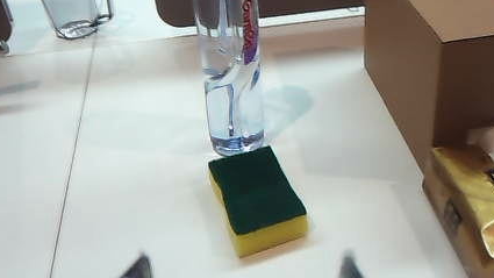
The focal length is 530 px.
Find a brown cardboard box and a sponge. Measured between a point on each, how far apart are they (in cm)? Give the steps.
Brown cardboard box: at (450, 49), depth: about 46.8 cm
Sponge: at (266, 214), depth: about 48.7 cm
Difference across the image: about 22.3 cm
Depth difference = 48.7 - 46.8 = 1.9 cm
Distance = sqrt(difference across the image^2 + depth difference^2) = sqrt(22.3^2 + 1.9^2) = 22.4 cm
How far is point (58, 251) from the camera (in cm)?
49.1
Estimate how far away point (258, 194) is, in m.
0.508
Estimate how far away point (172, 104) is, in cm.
68.3
